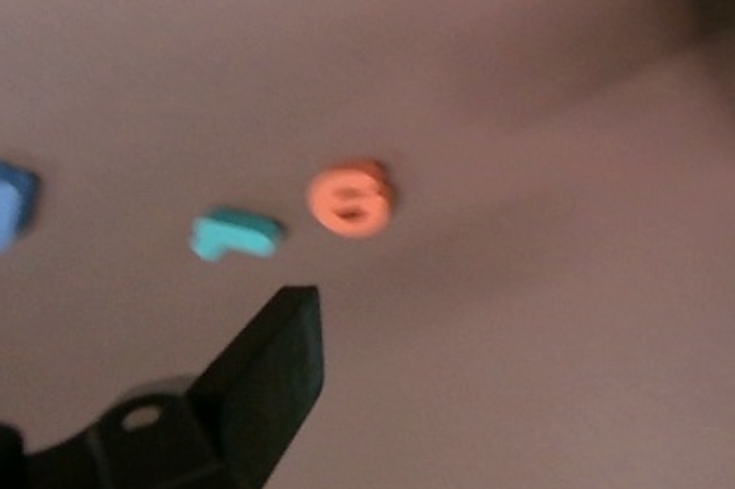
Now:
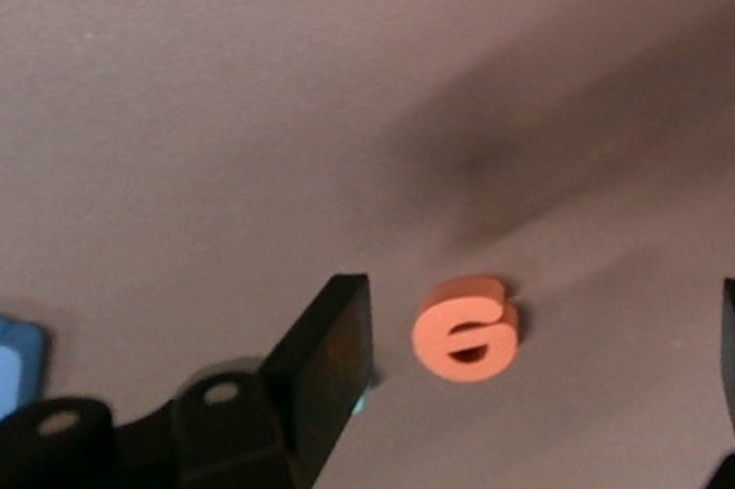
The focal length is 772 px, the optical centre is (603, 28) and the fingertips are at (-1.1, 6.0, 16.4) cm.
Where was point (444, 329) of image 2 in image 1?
[333, 195]
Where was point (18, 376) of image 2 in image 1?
[16, 208]
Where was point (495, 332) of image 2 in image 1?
[374, 203]
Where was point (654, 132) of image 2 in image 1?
[496, 67]
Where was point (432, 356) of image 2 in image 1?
[322, 213]
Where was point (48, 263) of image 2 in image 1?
[43, 126]
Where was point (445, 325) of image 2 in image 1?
[335, 192]
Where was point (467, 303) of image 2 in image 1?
[353, 178]
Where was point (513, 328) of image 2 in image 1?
[387, 201]
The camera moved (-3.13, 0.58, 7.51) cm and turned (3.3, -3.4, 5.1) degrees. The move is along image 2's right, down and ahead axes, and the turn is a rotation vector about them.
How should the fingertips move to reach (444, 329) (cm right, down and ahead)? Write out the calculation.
Match in image 1: (333, 195)
Lens distortion: small
With the camera's turn undone = (333, 195) rotated by (-3.3, 3.4, -5.1) degrees = (397, 260)
Shift in y = 260 - 329 = -69 px
Pixels from centre = 260 - 28 = 232 px
Depth = (focal length * move down - pixels from centre * move ahead) / shift = (772 * 0.58 - 232 * 7.51) / (-69) = (447.76 - 1742.32) / (-69) = -1294.56 / (-69) = 18.8 cm
Right of the camera = (x - centre x) * depth / focal length = (444 - 603) * 18.8 / 772 = -3.9 cm
Down from the camera = (y - centre y) * depth / focal length = (329 - 28) * 18.8 / 772 = 7.3 cm
Offset = (right, down, depth) - fingertips = (-3.9, 7.3, 18.8) - (-1.1, 6.0, 16.4) = (-2.8, 1.3, 2.4) cm
Between the fingers? no
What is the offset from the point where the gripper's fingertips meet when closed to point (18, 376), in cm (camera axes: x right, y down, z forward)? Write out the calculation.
Match in image 1: (16, 208)
Lens distortion: small
With the camera's turn undone = (16, 208) rotated by (-3.3, 3.4, -5.1) degrees = (96, 296)
Shift in y = 296 - 376 = -80 px
Pixels from centre = 296 - 28 = 268 px
Depth = (focal length * move down - pixels from centre * move ahead) / shift = (772 * 0.58 - 268 * 7.51) / (-80) = (447.76 - 2012.68) / (-80) = -1564.92 / (-80) = 19.6 cm
Right of the camera: about -15.0 cm
Down from the camera: about 8.9 cm
Offset = (right, down, depth) - fingertips = (-15.0, 8.9, 19.6) - (-1.1, 6.0, 16.4) = (-13.9, 2.9, 3.2) cm
Between the fingers? no
